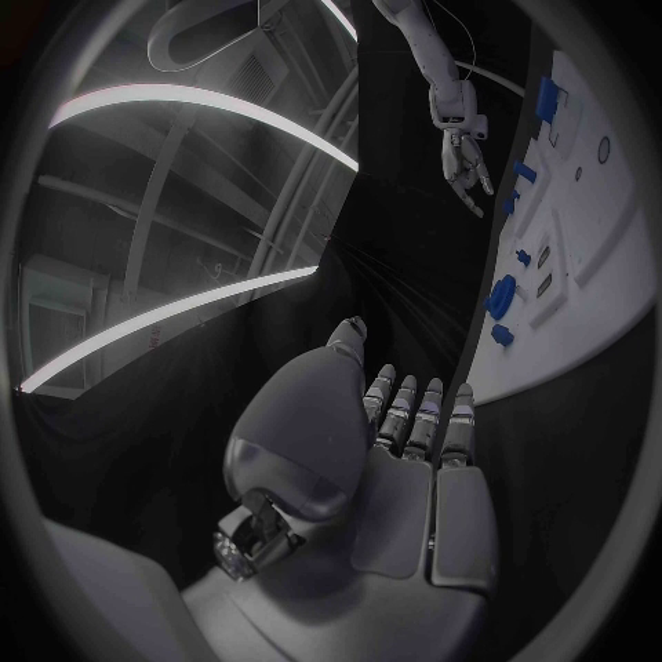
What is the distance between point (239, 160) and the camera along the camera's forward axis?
1775 mm

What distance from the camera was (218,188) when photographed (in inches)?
64.32

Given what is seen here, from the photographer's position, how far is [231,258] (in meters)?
2.35

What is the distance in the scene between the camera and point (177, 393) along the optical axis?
1.964 ft

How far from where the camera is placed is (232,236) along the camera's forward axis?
2.21 metres

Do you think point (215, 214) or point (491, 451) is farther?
point (215, 214)

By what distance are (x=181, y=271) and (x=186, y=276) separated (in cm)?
10.8

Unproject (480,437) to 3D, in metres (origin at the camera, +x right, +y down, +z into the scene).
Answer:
(0.133, 0.078, 0.133)

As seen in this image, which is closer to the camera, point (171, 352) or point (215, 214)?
point (171, 352)

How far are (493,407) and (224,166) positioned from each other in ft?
8.59

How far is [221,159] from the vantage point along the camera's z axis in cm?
158.0

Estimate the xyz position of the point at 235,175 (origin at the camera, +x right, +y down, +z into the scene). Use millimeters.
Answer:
(-1217, -1521, 1820)

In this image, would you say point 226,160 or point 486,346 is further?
point 226,160

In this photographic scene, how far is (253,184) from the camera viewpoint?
2087 millimetres

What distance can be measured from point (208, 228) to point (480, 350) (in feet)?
8.56

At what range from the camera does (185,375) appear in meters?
0.66

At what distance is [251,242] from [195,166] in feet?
4.07
